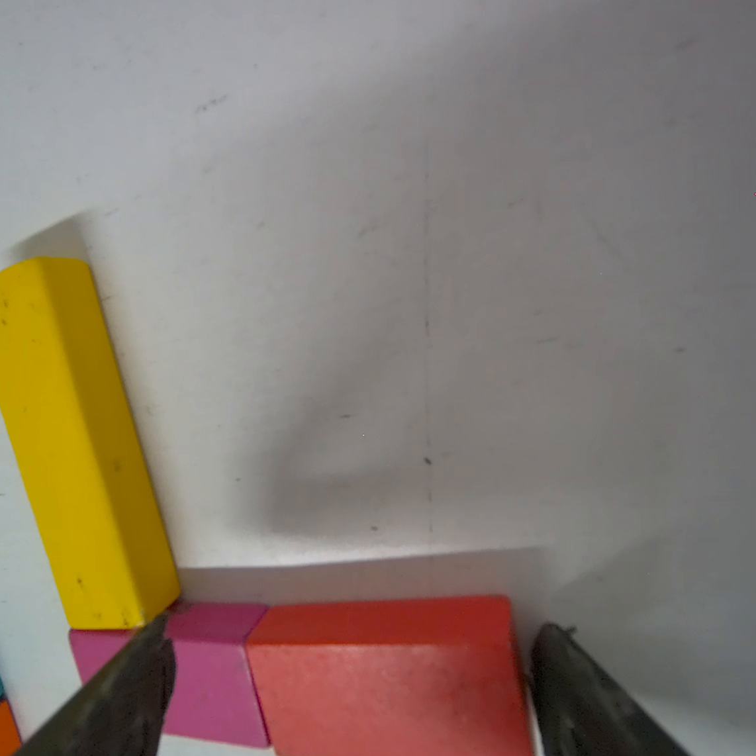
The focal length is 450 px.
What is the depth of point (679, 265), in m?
0.079
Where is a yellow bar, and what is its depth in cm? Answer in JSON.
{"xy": [35, 307], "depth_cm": 10.7}
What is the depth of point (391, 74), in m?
0.088
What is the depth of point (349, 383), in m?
0.102
